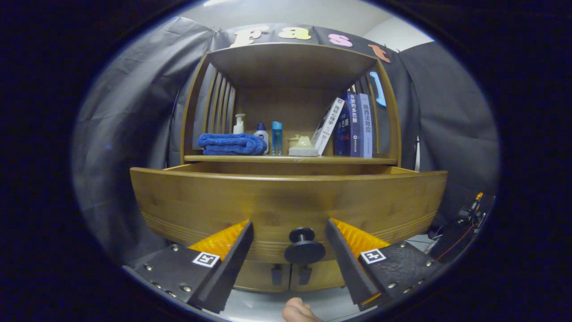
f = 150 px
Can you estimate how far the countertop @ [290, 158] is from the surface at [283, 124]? Around 39.5 centimeters.
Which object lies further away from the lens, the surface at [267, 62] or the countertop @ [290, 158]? The surface at [267, 62] lies farther out.
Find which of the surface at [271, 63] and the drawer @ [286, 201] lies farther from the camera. The farther one is the surface at [271, 63].
